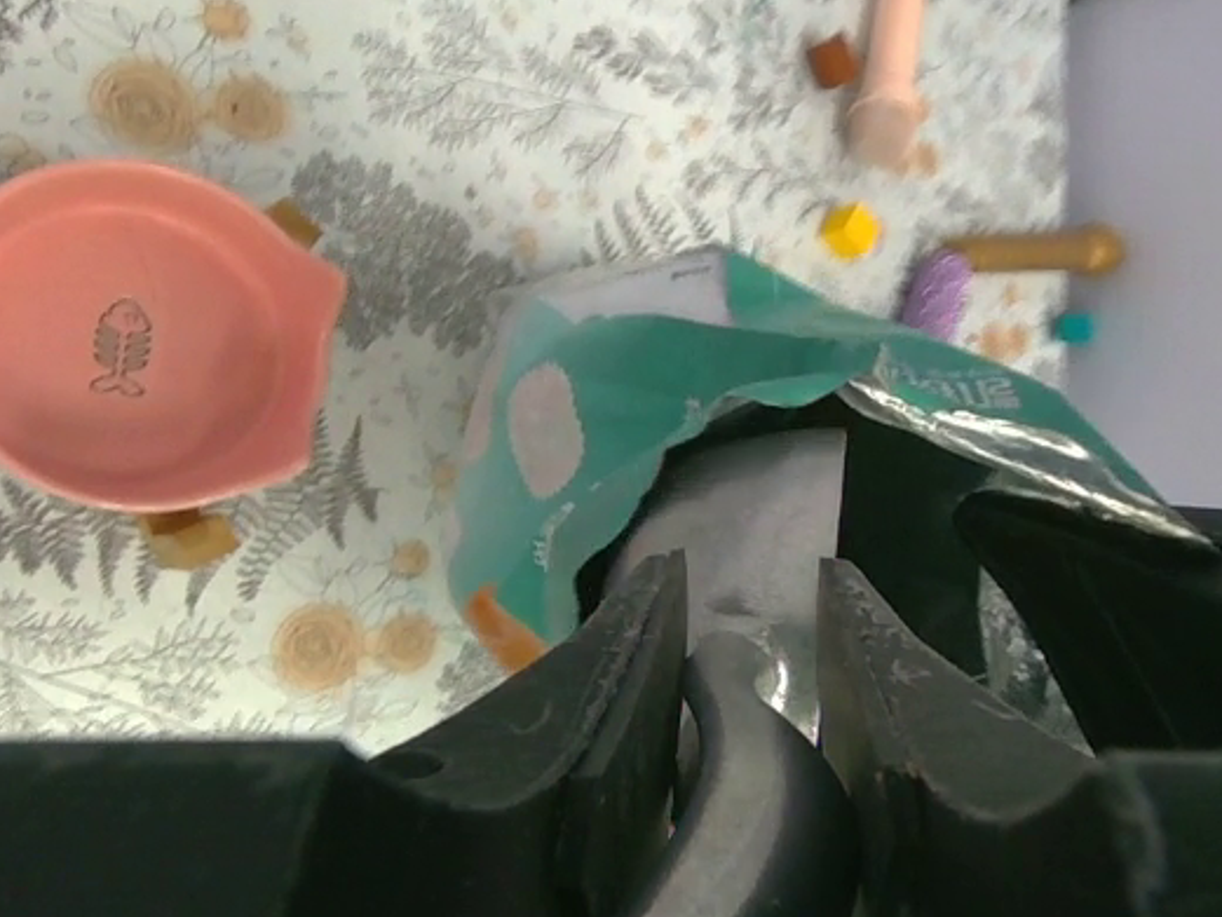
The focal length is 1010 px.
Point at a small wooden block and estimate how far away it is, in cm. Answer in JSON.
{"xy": [191, 535], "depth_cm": 37.6}
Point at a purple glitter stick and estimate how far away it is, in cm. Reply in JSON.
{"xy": [937, 299], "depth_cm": 73.1}
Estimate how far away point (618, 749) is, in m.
0.083
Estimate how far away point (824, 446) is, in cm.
19.2
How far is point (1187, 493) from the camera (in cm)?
86.2
